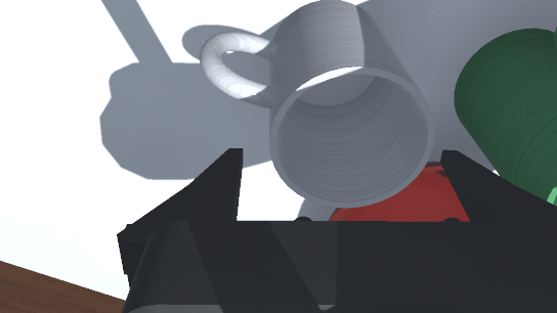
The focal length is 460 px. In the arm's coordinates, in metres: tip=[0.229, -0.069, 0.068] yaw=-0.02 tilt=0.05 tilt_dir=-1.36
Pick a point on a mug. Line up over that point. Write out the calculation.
Mug: pixel (338, 117)
Where the gripper would land: (314, 38)
Gap right in the image ≈ 0.015 m
Gap up in the image ≈ -0.043 m
Image right, in the arm's axes = (cos(yaw), sin(yaw)) = (cos(-0.02), sin(-0.02)) = (1.000, -0.020)
Image up, in the arm's axes = (-sin(yaw), cos(yaw)) = (0.020, 1.000)
Move = gap right · image right + gap up · image up = 0.015 · (1.000, -0.020) + (-0.043) · (0.020, 1.000) = (0.014, -0.043) m
Target = tip + move = (0.229, -0.069) + (0.014, -0.043) = (0.243, -0.112) m
Length of the move = √(0.014² + (-0.043)²) = 0.045 m
Lined up to begin with (within 0.02 m)? 0.045 ≥ 0.02, so no
